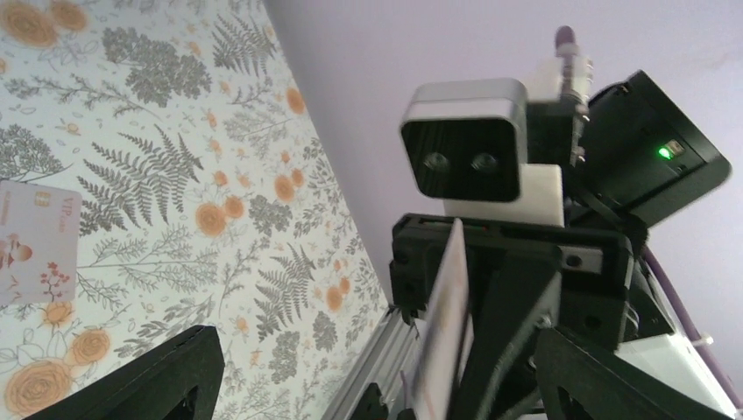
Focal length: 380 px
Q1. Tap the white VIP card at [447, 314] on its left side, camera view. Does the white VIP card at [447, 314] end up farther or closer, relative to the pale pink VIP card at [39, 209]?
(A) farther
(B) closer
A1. (A)

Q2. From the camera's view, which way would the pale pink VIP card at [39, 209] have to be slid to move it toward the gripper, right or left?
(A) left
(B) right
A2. (B)

